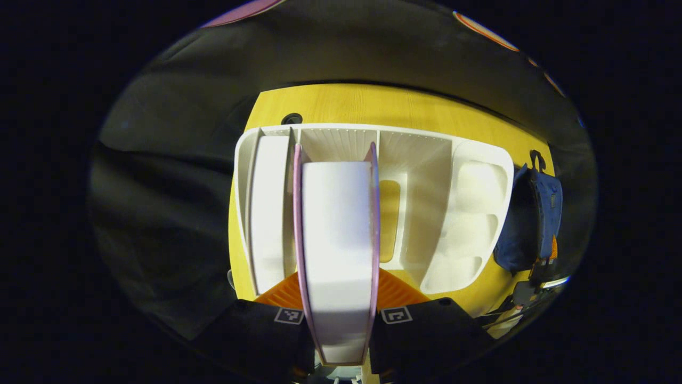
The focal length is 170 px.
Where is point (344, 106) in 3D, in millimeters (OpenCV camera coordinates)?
(5, -224, 329)

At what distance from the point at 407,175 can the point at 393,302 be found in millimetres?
289

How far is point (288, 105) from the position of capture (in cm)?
34.2

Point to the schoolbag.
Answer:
(532,214)

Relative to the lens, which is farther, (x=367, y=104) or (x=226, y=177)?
(x=226, y=177)

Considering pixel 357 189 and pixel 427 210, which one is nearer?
pixel 357 189

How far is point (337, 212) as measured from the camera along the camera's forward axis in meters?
0.081

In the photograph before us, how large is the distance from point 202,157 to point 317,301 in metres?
0.631

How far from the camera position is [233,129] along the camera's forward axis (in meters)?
0.432

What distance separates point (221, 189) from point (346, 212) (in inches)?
28.08

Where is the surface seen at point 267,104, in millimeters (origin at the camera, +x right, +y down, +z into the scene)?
(-189, -266, 346)

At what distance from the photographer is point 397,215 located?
1.094 ft

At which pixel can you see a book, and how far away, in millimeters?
(337, 250), 79 millimeters

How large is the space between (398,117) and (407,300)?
365 millimetres

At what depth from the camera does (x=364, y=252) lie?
80 mm

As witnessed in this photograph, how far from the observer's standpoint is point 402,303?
76 millimetres

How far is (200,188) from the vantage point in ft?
1.599

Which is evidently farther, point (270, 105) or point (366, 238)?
point (270, 105)

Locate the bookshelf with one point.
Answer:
[468, 214]

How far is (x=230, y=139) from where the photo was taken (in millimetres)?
459
